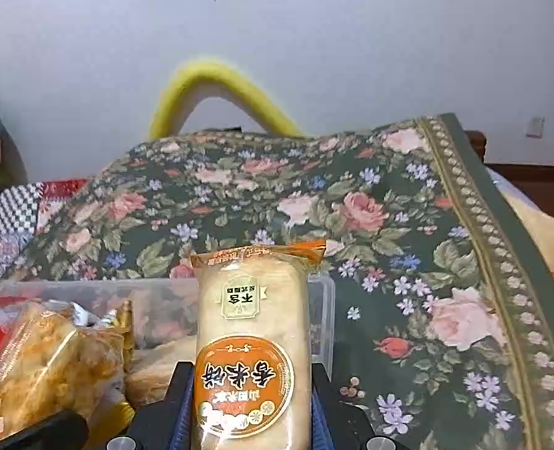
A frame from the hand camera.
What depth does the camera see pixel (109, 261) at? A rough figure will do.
Approx. 336 millimetres
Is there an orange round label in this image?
Yes
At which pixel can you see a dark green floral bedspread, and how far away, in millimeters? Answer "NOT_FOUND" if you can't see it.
(411, 258), 303 millimetres
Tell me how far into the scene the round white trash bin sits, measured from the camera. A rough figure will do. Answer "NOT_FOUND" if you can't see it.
NOT_FOUND
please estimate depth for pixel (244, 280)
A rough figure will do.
Approx. 121 millimetres
